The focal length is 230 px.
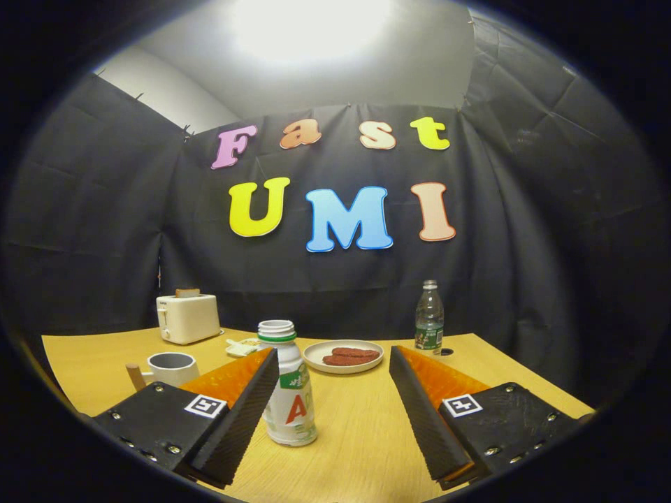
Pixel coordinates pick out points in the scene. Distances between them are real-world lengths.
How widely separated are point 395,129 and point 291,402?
48.27 inches

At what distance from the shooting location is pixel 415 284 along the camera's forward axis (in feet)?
2.73

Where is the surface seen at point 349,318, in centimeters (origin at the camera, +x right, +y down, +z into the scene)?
(5.4, 28.9, 83.4)

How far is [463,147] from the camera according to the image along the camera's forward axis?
0.89m

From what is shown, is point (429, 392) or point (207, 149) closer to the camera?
point (429, 392)

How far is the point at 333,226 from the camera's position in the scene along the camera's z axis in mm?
899

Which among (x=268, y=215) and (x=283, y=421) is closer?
(x=283, y=421)

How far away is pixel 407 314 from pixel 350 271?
292 mm

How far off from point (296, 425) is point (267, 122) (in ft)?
4.57

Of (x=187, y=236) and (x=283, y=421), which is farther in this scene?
(x=187, y=236)

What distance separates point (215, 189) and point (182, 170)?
309mm

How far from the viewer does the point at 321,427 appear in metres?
0.21

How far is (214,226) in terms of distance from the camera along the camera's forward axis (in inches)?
36.88

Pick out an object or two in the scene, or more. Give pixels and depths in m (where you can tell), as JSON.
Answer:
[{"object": "small white juice bottle", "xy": [289, 392], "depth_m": 0.170}, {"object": "cream toaster", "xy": [188, 316], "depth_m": 0.564}, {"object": "clear water bottle", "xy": [430, 318]}, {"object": "grey cup", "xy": [172, 368]}, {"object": "wooden table", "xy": [361, 434]}]

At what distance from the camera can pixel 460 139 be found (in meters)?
0.90

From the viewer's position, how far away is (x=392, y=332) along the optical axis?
80.8 cm

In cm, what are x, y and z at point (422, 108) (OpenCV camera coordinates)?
(48.7, -93.6, 98.4)

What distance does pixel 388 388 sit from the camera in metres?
0.33
